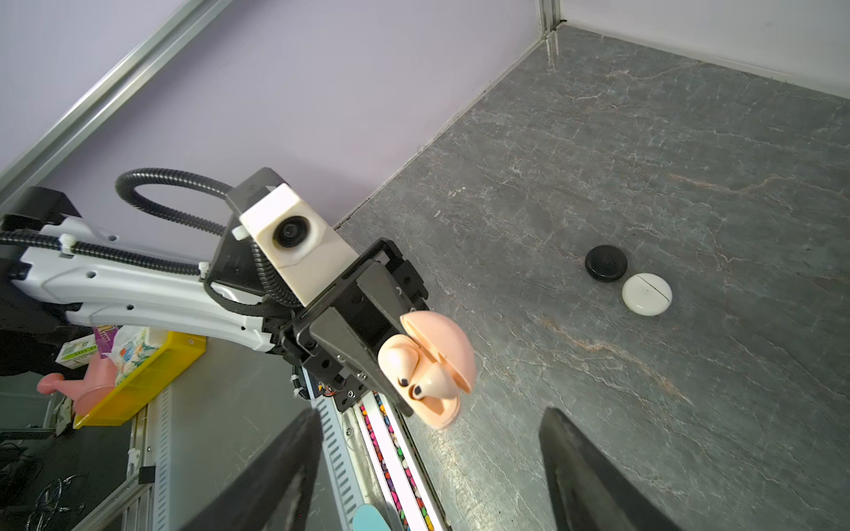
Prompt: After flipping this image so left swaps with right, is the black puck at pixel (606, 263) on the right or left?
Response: Left

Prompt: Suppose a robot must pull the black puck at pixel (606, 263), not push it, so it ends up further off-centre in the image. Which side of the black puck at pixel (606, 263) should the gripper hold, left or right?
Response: Right

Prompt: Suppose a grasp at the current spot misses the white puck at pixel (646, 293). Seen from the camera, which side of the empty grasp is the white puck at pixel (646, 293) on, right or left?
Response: Right

